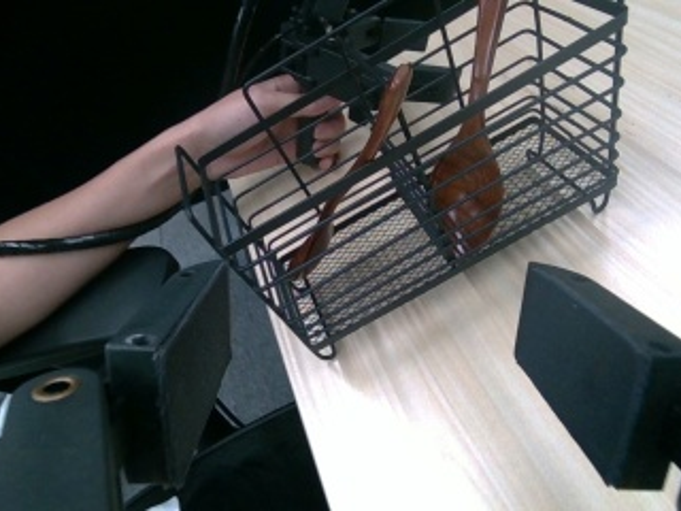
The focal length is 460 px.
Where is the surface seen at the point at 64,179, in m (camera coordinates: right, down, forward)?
(-0.688, -0.188, 1.133)

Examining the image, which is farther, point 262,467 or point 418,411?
point 262,467

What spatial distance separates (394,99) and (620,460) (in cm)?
13.8

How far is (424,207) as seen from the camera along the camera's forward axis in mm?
278

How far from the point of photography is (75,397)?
0.201ft

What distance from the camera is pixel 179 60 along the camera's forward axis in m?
0.995

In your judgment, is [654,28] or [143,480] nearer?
[143,480]

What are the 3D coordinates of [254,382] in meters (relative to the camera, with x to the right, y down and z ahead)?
(-0.209, 0.308, 1.120)

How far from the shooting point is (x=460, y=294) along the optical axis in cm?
29.2

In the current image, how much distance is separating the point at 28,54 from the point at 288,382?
889 mm

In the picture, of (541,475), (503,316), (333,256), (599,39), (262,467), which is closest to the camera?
(599,39)

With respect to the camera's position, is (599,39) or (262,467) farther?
(262,467)

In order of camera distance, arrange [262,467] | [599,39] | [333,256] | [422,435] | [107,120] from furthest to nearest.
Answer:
1. [107,120]
2. [262,467]
3. [333,256]
4. [422,435]
5. [599,39]

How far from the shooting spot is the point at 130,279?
1.199 feet

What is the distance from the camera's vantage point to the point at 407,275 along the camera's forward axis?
0.313 meters

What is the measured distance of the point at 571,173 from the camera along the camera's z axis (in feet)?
1.004

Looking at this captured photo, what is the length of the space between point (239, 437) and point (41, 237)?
0.968ft

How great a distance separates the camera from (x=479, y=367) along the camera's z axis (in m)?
0.261

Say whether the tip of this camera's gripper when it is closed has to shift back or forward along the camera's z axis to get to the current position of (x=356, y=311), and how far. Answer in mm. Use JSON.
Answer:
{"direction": "forward", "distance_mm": 168}

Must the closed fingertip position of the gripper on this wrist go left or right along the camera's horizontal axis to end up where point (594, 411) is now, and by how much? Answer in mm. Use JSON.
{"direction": "right", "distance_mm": 36}

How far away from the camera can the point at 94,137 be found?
1071mm

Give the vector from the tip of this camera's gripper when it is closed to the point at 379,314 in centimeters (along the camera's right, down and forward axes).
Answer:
(1.7, 2.7, 15.7)

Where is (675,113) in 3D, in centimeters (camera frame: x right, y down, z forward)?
(22.1, -9.3, 30.8)

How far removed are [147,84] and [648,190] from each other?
1011 mm

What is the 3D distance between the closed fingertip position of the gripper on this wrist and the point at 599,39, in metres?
0.158

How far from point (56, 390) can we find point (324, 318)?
0.225 metres
